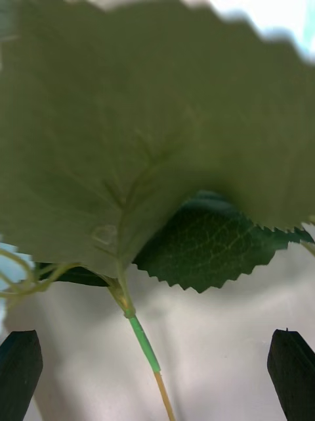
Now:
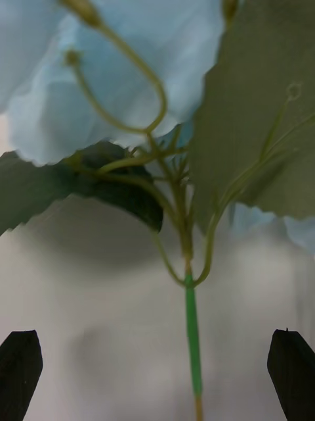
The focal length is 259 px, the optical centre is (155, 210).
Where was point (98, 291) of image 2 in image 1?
[222, 312]
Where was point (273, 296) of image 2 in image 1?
out of view
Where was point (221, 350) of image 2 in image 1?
out of view
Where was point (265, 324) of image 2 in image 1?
out of view
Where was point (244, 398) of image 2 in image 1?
out of view
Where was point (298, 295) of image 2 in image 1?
out of view
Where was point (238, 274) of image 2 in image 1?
out of view
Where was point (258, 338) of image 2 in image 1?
out of view
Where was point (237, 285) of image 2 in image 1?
out of view
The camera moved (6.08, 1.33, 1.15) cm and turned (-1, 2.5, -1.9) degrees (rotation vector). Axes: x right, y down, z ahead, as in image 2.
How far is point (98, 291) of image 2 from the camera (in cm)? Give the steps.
In image 1: (222, 312)
Lens distortion: small
Corrected for the turn = (222, 312) rotated by (1, -2.5, 1.9) degrees = (206, 308)
Disparity in x = 206 − 98 = 108 px
Pixels from centre = 206 − 155 = 51 px
Depth = (focal length × move right − pixels from centre × move ahead) ÷ disparity = (259 × 6.08 − 51 × 1.15) ÷ 108 = (1574.72 − 58.65) ÷ 108 = 1516.07 ÷ 108 = 14.0 cm
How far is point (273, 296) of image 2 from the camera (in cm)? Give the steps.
In image 1: out of view, so can't triangulate
Depth by eye ≈ 14.2 cm
